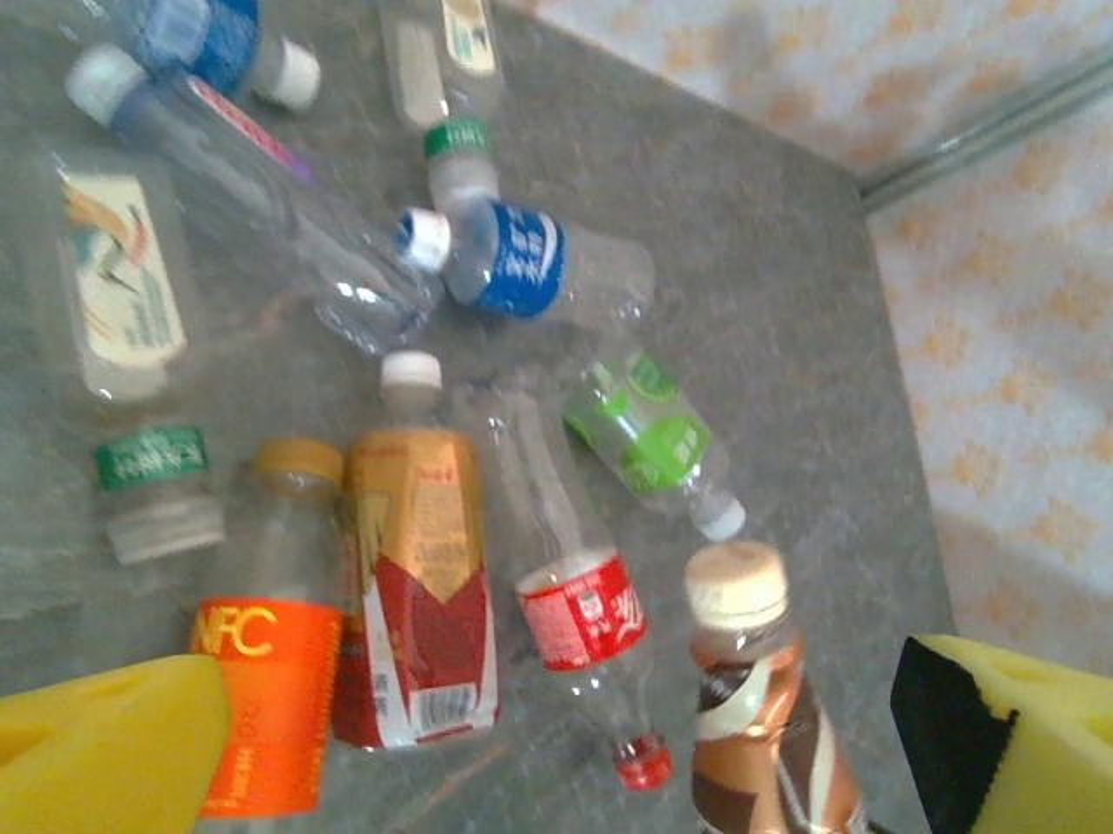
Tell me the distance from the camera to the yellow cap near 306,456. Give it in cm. 30.4
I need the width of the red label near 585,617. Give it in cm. 5.7
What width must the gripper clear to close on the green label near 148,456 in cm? 2.0
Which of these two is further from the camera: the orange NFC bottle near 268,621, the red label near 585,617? red label
